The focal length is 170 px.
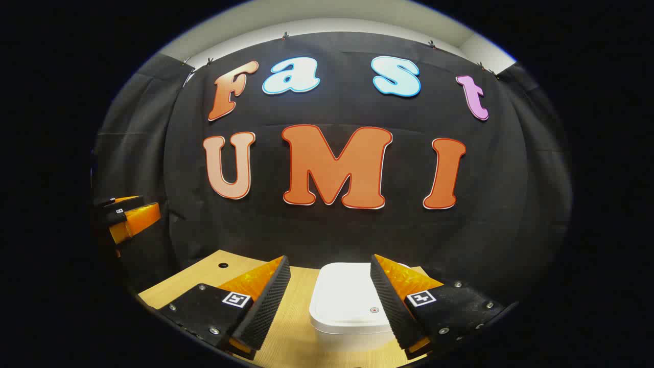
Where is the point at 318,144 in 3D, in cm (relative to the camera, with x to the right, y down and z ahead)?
(-3.1, -15.6, 48.7)

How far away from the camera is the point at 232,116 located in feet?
1.622

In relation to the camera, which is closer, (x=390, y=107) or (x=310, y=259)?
(x=390, y=107)

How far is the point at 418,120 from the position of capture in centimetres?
43.2

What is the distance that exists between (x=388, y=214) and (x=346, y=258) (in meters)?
0.269

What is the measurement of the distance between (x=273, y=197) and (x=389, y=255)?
52.8 cm

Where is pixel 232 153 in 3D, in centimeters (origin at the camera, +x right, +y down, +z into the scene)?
(-36.7, -15.3, 53.5)

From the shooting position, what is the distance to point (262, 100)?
18.41 inches

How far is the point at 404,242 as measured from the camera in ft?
1.851

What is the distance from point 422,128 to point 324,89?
1.153ft

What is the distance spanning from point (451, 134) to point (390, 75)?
315 mm

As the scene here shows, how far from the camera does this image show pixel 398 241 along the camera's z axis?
565 millimetres

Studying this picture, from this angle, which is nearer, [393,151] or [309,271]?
[393,151]

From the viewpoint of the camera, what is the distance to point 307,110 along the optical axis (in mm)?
465

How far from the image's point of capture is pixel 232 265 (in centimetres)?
60.3

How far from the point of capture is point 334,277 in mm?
289
